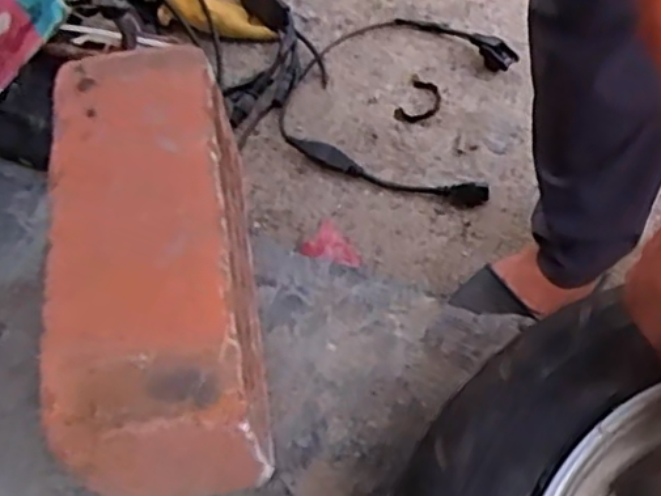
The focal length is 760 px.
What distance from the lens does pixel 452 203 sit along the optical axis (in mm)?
969

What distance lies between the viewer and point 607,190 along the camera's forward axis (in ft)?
2.37

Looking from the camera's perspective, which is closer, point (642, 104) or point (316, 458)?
point (316, 458)

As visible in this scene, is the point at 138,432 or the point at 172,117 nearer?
the point at 138,432

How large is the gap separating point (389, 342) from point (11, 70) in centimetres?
36.1

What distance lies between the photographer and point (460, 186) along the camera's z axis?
97.9 cm

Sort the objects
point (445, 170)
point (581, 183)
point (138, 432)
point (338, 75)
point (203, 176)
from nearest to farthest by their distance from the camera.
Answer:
point (138, 432) < point (203, 176) < point (581, 183) < point (445, 170) < point (338, 75)

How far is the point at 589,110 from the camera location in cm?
64.9

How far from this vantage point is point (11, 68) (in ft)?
2.01

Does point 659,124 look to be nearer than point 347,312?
No

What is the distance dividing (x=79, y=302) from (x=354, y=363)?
16.4cm

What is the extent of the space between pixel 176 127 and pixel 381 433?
0.20m

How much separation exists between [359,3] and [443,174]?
34.8 cm

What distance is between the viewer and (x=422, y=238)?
948 millimetres

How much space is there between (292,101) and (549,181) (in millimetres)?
453

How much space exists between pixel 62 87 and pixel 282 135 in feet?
2.05

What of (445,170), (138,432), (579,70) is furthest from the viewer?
(445,170)

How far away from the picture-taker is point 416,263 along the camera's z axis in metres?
0.93

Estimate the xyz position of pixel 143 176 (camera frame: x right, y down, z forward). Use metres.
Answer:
(-0.094, -0.037, 0.411)

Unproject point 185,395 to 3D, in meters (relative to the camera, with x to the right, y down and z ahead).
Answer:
(-0.061, 0.063, 0.338)

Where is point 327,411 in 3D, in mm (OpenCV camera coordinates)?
(0, 95, 449)

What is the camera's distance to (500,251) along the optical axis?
0.93 metres

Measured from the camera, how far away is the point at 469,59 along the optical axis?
3.569 feet
